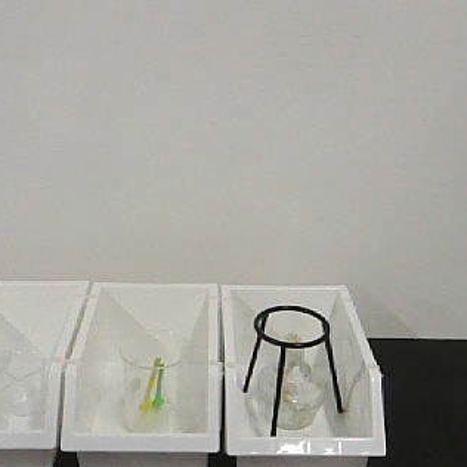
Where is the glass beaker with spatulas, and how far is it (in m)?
(152, 389), 0.817 m
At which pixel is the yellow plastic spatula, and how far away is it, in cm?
(147, 405), 82.4 cm
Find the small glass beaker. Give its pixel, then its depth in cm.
(14, 392), 85.9 cm
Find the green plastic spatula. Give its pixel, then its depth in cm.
(158, 401), 82.2 cm
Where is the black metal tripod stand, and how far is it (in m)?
(321, 340), 0.900 m
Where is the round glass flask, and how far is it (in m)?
(291, 402), 0.820 m
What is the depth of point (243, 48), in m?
0.835
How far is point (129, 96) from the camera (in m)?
0.861
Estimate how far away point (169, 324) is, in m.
0.902
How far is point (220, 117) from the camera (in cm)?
86.9
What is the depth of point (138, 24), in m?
0.826
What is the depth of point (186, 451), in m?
0.716
